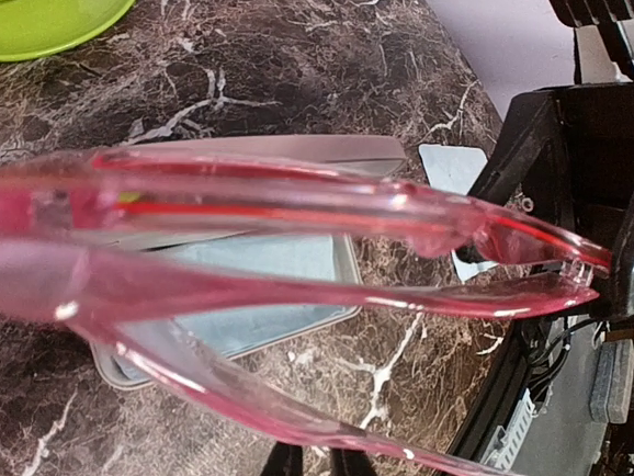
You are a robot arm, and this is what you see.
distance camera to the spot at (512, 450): 337 mm.
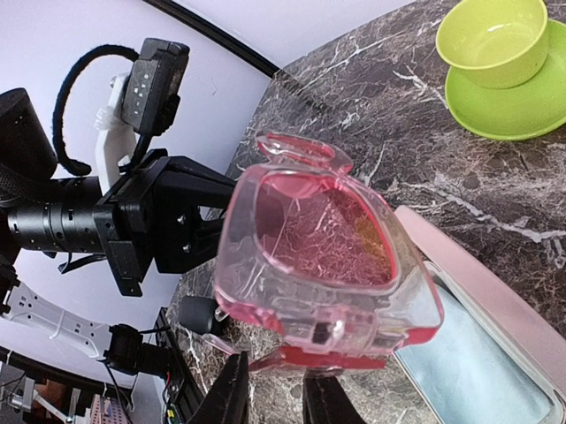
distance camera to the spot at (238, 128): 791 mm.
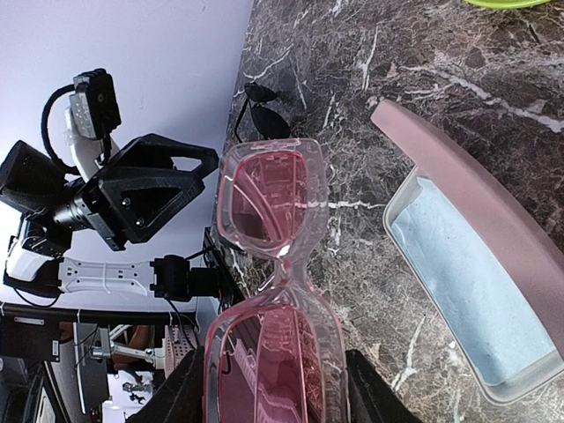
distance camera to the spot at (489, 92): 152 mm.
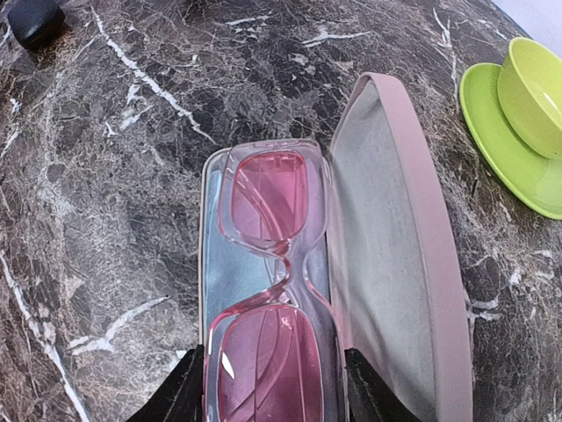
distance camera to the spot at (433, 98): 203 mm.
